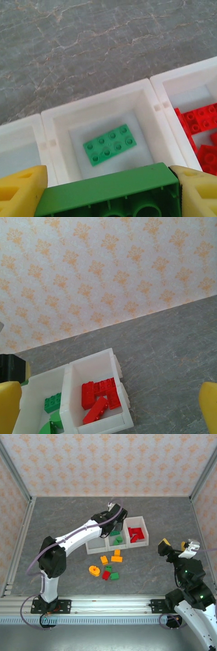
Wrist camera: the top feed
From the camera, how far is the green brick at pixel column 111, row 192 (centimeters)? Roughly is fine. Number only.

7

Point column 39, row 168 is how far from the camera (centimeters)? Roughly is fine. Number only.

9

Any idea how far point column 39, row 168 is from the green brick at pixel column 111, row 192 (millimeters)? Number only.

38

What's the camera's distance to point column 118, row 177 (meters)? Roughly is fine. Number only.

0.08

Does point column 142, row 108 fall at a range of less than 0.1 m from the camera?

no

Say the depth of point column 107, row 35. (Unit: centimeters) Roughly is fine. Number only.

30

